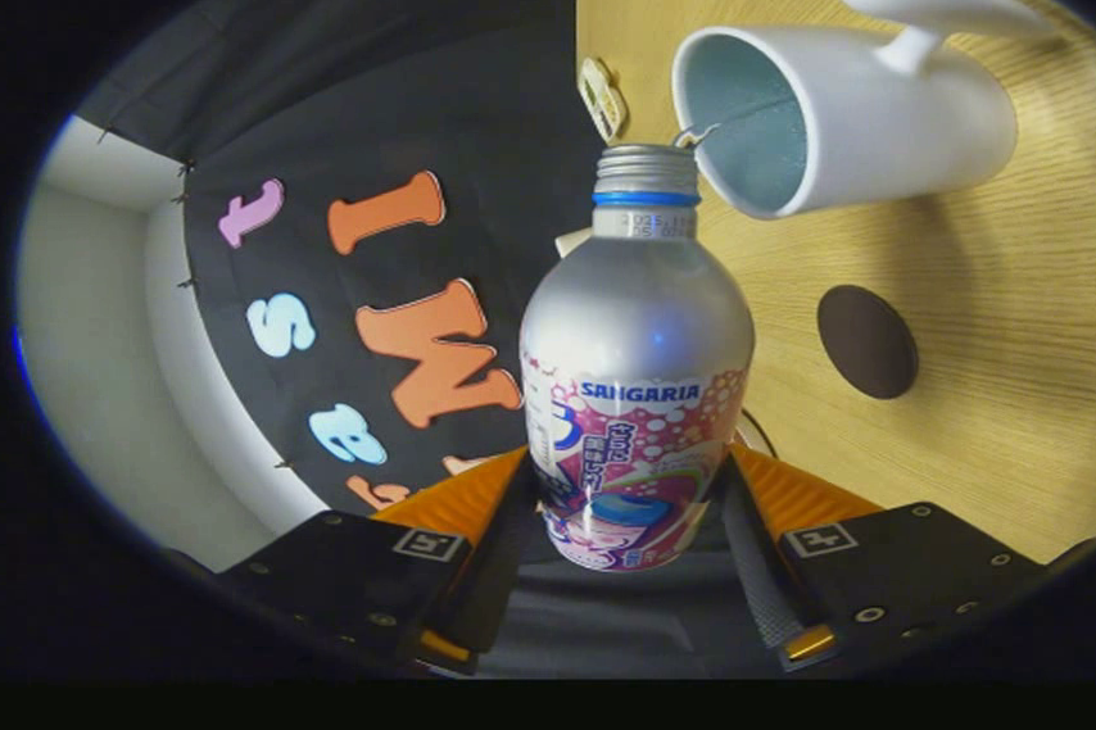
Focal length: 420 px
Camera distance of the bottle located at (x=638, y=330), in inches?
Close to 3.6 inches.

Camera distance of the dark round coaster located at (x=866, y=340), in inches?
Close to 8.0 inches.

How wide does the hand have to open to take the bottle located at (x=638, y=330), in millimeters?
About 58 millimeters, judging by the image.

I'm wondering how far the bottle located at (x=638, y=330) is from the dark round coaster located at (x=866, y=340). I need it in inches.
~6.9 inches

